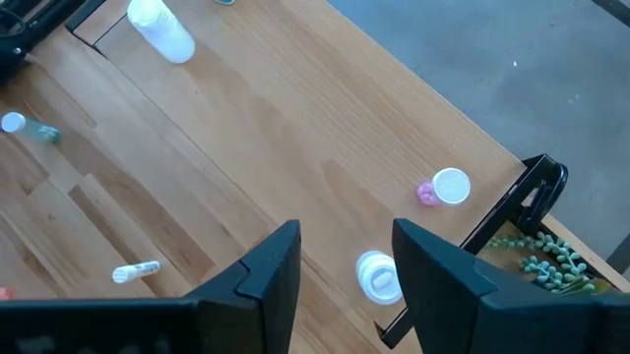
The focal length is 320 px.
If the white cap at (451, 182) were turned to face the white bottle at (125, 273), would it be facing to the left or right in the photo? left
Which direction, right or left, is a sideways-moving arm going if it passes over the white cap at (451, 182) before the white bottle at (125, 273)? left
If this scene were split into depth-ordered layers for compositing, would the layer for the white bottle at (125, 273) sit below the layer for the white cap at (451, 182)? yes
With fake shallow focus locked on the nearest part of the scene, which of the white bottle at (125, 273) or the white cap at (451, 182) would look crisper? the white cap
